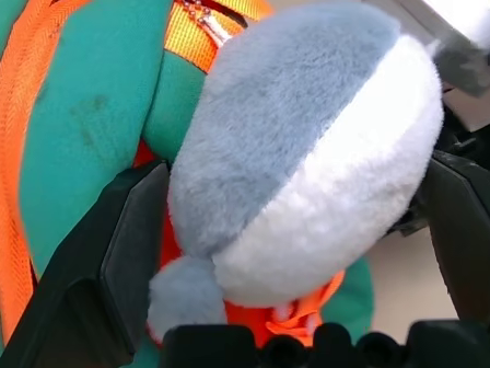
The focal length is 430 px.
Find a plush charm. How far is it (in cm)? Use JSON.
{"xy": [294, 152], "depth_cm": 9.3}
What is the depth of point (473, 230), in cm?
8.8
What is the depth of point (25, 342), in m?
0.07
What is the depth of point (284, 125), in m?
0.10
